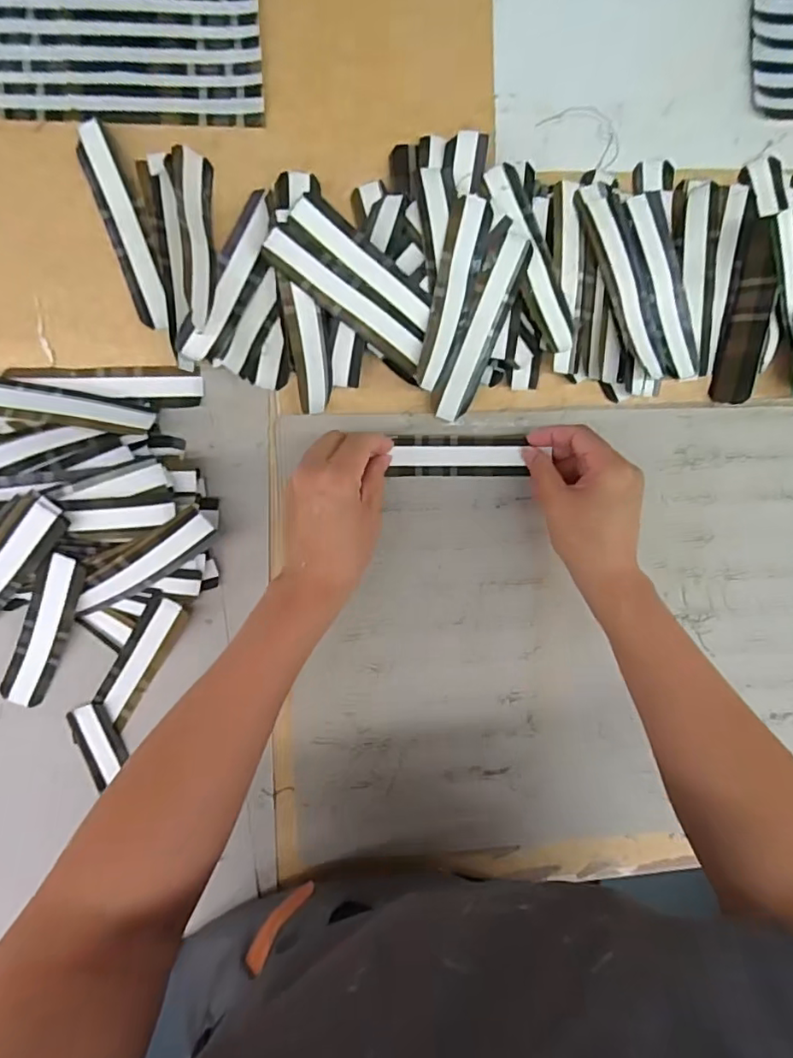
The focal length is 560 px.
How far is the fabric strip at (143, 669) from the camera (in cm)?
44.3
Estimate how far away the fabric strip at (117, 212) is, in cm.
40.3
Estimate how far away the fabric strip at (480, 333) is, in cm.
42.8
